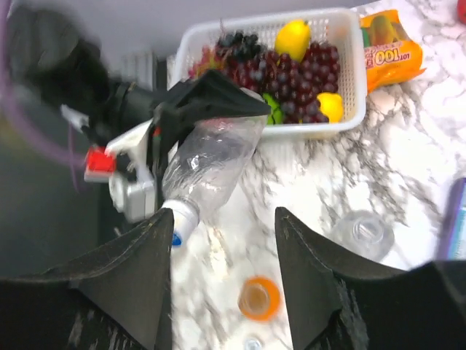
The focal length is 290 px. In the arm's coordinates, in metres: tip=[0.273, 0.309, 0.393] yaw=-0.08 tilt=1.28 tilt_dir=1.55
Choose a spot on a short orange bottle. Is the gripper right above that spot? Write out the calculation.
Short orange bottle: at (259, 302)
Where the gripper would land: (273, 273)
Gap right in the picture ≈ -0.022 m
Gap up in the picture ≈ -0.046 m
Picture right, in the arm's axes = (cos(yaw), sin(yaw)) = (cos(-0.08), sin(-0.08)) = (0.997, -0.080)
Picture up, in the arm's axes = (-sin(yaw), cos(yaw)) = (0.080, 0.997)
Move = gap right · picture right + gap up · picture up = -0.022 · (0.997, -0.080) + (-0.046) · (0.080, 0.997) = (-0.026, -0.044) m
Target = tip + move = (0.273, 0.309) + (-0.026, -0.044) = (0.247, 0.265) m
Length of the move = √((-0.026)² + (-0.044)²) = 0.051 m
Lined up (within 0.02 m)? 0.051 ≥ 0.02, so no
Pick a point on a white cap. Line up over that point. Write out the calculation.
White cap: at (185, 214)
Where the gripper would land: (273, 273)
Gap right in the picture ≈ -0.047 m
Gap up in the picture ≈ 0.022 m
Picture right, in the arm's axes = (cos(yaw), sin(yaw)) = (cos(-0.08), sin(-0.08)) = (0.997, -0.080)
Picture up, in the arm's axes = (-sin(yaw), cos(yaw)) = (0.080, 0.997)
Move = gap right · picture right + gap up · picture up = -0.047 · (0.997, -0.080) + 0.022 · (0.080, 0.997) = (-0.045, 0.026) m
Target = tip + move = (0.273, 0.309) + (-0.045, 0.026) = (0.228, 0.335) m
Length of the move = √((-0.045)² + 0.026²) = 0.052 m
Lined up before moving (within 0.02 m)? 0.052 ≥ 0.02, so no
